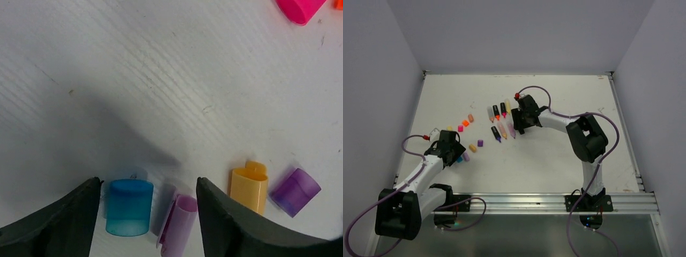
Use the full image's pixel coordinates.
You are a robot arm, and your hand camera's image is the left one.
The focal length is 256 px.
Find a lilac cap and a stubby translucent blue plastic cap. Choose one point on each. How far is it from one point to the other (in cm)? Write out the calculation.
Lilac cap: pixel (178, 227), depth ≈ 15.4 cm
Stubby translucent blue plastic cap: pixel (129, 206), depth ≈ 14.7 cm
Offset across the image ≈ 3.2 cm
Depth offset = 15.4 − 14.7 = 0.7 cm
Straight-line distance = √(offset across the image² + depth offset²) = √(3.2² + 0.7²) = 3.3 cm
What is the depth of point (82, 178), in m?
0.15
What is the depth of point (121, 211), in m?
0.15
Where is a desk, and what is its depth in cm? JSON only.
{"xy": [148, 60], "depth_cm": 13.8}
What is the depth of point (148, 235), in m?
0.17
